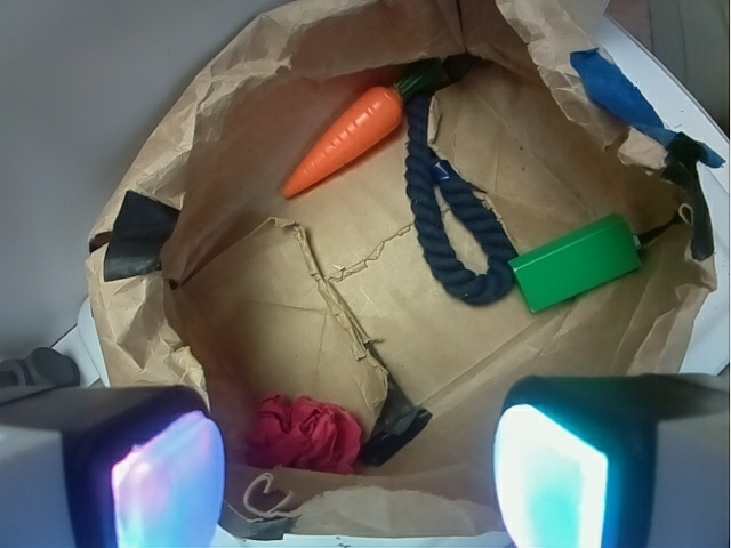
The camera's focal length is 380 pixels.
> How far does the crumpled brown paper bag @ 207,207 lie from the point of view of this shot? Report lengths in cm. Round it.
24 centimetres or so.
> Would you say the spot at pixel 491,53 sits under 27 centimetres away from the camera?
Yes
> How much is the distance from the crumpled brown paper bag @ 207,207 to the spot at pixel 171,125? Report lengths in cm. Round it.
About 8 centimetres, straight-line.
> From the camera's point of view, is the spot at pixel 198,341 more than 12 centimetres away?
Yes
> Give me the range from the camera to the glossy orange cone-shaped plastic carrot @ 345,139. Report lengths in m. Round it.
I'd estimate 0.24 metres.
